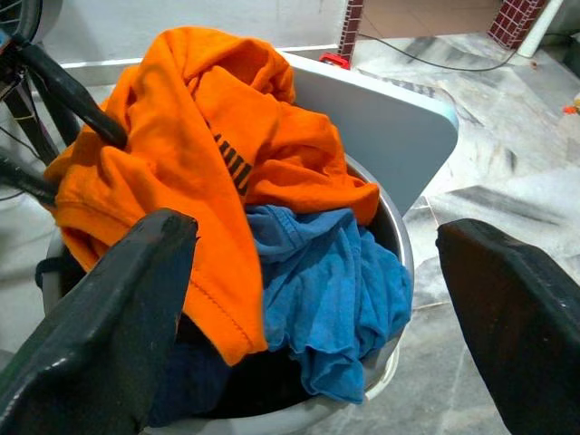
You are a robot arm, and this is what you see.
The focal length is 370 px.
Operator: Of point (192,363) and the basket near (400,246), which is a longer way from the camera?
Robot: The basket near (400,246) sits farther back.
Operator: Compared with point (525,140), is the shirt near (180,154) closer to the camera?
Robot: yes
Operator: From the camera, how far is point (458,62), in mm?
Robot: Around 1578 millimeters.
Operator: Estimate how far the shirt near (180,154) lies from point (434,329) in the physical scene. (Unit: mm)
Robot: Looks like 821 millimeters.
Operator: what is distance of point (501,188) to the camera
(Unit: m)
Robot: Looks like 1.162 meters.
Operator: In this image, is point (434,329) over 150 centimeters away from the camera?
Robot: no
